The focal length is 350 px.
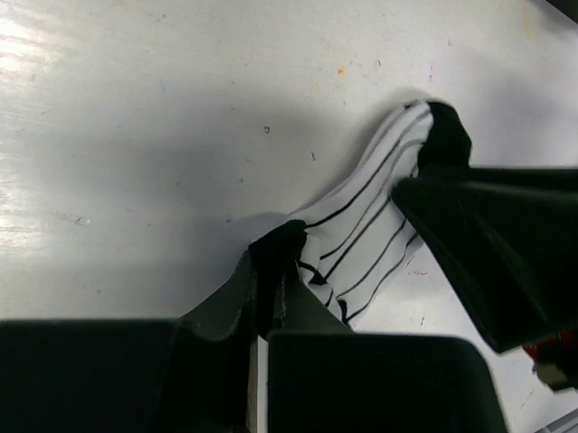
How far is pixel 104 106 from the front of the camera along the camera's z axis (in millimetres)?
112

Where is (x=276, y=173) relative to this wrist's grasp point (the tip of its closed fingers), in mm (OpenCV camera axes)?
(1, -37, 1)

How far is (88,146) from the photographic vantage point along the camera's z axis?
0.371 feet

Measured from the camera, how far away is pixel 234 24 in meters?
0.126

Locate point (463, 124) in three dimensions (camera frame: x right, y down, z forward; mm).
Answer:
(102, -55, 204)

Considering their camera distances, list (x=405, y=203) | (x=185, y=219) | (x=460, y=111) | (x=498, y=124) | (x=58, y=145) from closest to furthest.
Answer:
(x=58, y=145) < (x=185, y=219) < (x=405, y=203) < (x=460, y=111) < (x=498, y=124)

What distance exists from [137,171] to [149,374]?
4.11 inches

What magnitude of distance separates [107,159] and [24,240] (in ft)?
0.118

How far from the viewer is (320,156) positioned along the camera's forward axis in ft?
0.523

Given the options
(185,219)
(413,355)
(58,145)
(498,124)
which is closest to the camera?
(413,355)

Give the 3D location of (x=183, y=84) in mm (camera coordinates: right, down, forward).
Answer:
(-36, -47, 123)

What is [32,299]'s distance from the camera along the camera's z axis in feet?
0.382

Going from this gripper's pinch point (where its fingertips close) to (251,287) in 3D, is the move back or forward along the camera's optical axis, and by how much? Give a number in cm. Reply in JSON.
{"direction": "back", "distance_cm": 4.6}

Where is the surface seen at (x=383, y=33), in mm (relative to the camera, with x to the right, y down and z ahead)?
(43, -84, 159)

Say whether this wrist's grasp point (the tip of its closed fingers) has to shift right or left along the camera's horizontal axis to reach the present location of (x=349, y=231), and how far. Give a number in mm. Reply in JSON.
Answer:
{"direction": "right", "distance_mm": 36}

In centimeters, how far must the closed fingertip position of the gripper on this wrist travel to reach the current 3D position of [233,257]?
1.7

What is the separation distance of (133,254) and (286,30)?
0.103 m

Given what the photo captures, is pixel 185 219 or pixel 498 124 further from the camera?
pixel 498 124

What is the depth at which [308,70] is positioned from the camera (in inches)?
5.72

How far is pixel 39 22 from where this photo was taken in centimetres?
9.9

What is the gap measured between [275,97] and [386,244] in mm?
96

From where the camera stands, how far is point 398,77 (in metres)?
0.170

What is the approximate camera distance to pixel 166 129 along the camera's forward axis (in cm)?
12.4

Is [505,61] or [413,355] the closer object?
[413,355]

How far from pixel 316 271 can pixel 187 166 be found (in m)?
0.074

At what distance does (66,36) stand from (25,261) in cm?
7.1

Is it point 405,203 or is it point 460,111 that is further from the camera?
point 460,111
